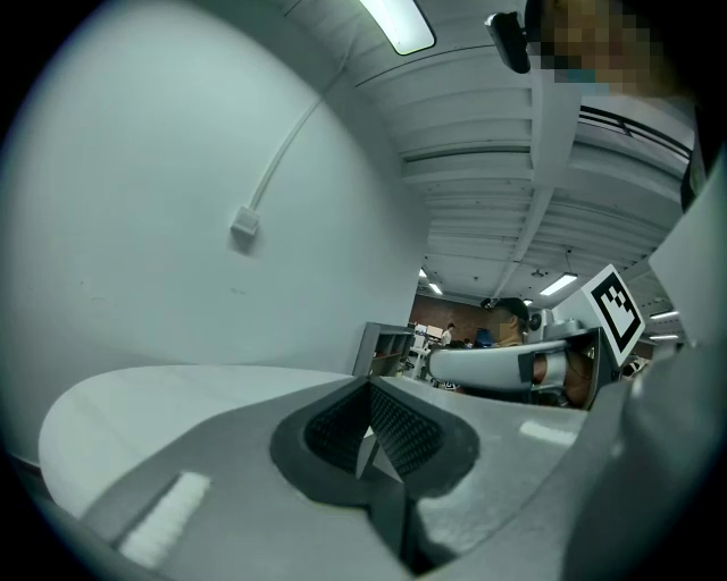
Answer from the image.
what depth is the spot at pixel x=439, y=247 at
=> 115.9 inches.
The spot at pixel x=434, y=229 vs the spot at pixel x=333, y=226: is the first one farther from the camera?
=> Yes.
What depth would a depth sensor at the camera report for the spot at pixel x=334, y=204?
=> 34.1 inches.
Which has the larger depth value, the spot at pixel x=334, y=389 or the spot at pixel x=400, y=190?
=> The spot at pixel x=400, y=190.
